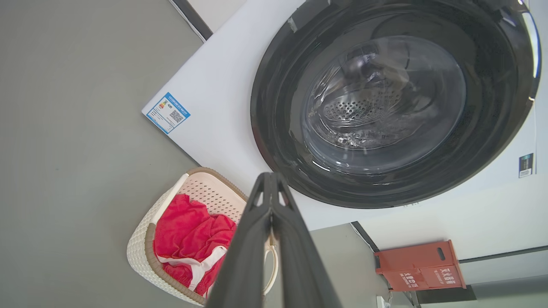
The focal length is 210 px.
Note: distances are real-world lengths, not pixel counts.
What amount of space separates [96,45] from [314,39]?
20.89 inches

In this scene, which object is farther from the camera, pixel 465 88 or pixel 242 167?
pixel 242 167

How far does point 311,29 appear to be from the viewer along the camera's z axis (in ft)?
1.221

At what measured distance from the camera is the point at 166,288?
410 mm

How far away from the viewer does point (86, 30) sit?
1.602ft

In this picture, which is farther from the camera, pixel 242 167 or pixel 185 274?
pixel 242 167

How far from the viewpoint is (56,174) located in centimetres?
37.5

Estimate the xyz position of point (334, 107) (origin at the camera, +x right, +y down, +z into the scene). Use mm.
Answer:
(145, -131, 494)

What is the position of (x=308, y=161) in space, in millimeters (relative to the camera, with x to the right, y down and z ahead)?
(90, -3, 540)

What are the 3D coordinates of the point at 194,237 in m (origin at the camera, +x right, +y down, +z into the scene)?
(-0.189, 0.181, 0.502)

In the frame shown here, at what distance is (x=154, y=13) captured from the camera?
708mm

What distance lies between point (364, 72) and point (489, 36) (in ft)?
0.663

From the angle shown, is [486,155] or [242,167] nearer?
[486,155]

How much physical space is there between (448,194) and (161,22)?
1.018 metres

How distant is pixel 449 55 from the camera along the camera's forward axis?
1.202 feet

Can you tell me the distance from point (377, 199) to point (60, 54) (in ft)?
2.676

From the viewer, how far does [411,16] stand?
33.8 centimetres

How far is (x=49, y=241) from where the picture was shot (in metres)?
0.329

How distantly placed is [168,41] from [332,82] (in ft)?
2.037

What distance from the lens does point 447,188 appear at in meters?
0.475

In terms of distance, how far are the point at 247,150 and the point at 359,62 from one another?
0.336 m
